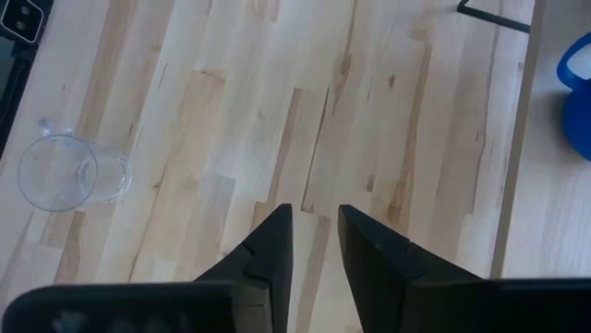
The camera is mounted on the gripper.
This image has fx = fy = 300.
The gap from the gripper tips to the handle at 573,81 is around 0.272 meters.
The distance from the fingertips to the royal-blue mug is 0.265 meters.
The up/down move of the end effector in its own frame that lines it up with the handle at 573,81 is 0.034 meters up.
